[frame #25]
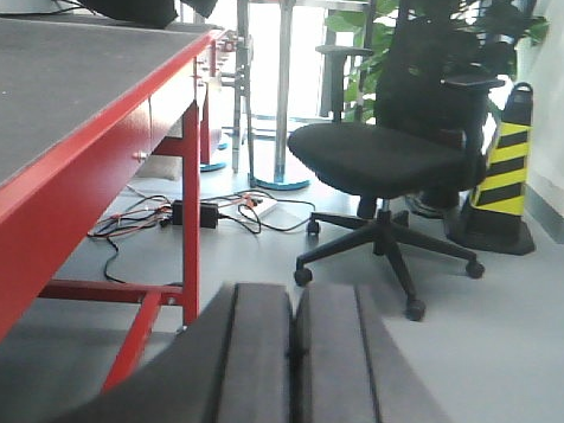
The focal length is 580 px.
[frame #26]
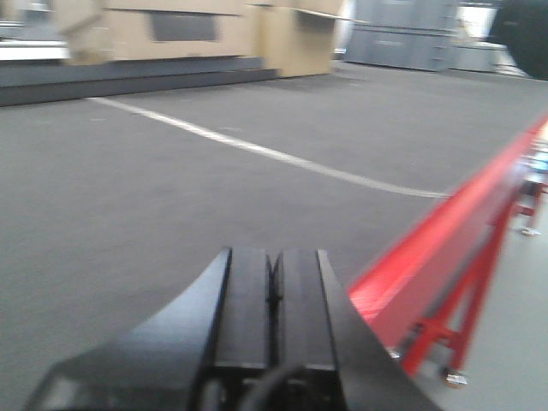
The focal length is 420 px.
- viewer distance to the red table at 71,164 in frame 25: 0.59 m.
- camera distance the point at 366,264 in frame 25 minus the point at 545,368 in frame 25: 0.48 m.
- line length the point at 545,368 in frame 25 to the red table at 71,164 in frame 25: 1.40 m.
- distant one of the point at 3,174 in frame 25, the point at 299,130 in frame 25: The point at 299,130 in frame 25.
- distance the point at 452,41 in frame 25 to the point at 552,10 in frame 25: 0.73 m.
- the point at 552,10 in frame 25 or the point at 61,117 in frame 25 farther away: The point at 552,10 in frame 25.
